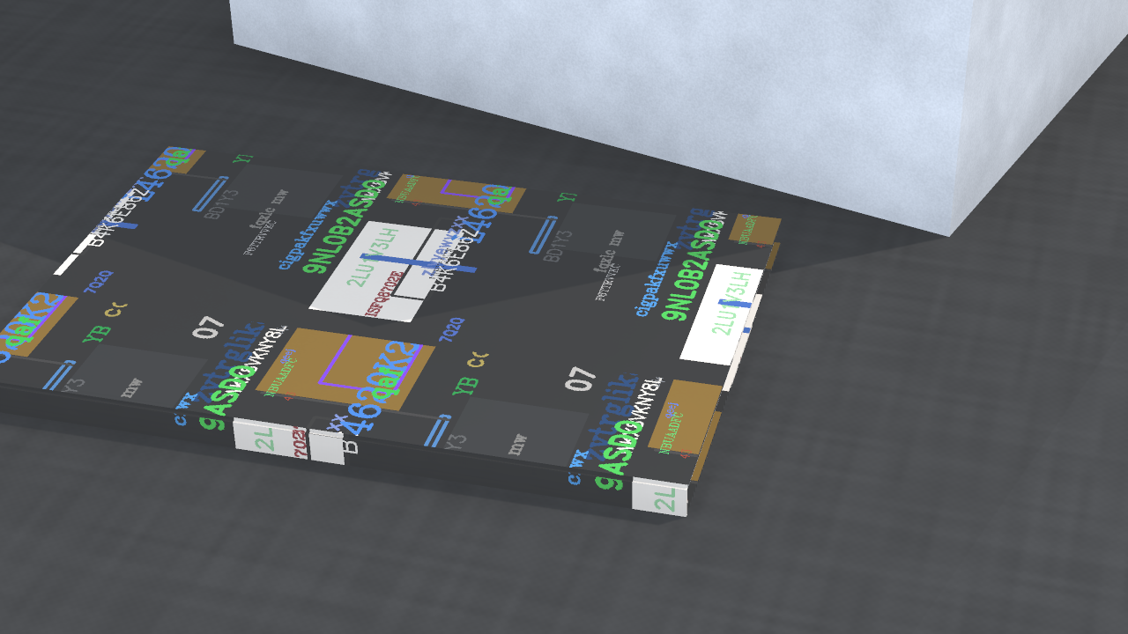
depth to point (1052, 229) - 0.681 m.
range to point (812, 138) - 0.688 m.
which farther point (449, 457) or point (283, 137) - Point (283, 137).
